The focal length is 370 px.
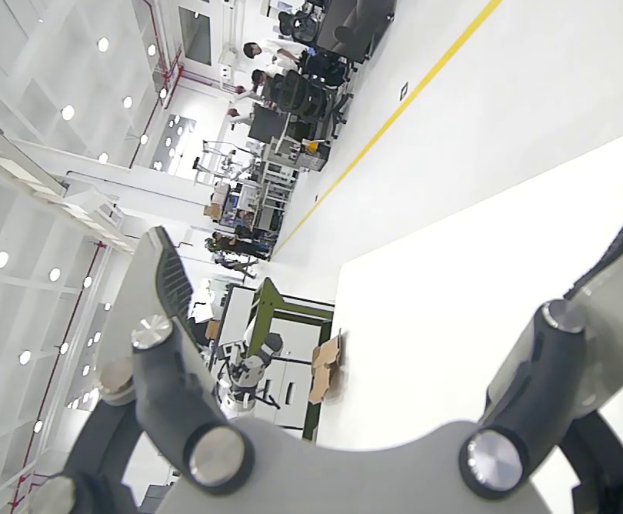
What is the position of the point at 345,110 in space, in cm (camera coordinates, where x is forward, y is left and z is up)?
(356.9, -33.3, 148.0)

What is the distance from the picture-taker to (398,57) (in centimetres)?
247.6

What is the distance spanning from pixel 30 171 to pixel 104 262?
8.647 feet

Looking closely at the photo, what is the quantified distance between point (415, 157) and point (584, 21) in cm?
106.1

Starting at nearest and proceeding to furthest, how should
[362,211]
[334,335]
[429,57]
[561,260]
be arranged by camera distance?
[561,260] → [334,335] → [429,57] → [362,211]

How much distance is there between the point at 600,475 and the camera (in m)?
0.072

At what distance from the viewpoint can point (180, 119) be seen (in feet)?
21.321

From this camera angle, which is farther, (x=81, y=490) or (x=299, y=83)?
(x=299, y=83)

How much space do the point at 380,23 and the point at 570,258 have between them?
10.551 feet

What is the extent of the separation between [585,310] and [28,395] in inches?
306.43

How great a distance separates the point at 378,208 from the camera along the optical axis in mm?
2307

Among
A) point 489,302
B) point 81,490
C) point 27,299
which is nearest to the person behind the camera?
point 81,490

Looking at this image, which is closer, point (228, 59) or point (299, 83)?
point (299, 83)

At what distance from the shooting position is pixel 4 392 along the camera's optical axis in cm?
581.3

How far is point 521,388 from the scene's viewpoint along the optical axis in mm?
67

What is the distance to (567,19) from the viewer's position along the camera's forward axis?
101.6 centimetres

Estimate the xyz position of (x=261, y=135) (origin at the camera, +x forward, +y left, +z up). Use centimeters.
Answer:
(378.0, 52.2, 125.1)

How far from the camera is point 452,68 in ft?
5.596

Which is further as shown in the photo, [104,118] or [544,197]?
[104,118]

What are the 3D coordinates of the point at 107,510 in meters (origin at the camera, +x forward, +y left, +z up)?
(0.076, 0.037, -0.046)

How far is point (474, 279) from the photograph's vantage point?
0.450 metres

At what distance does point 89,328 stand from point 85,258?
1171 millimetres

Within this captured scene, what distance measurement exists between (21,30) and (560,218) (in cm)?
587.8
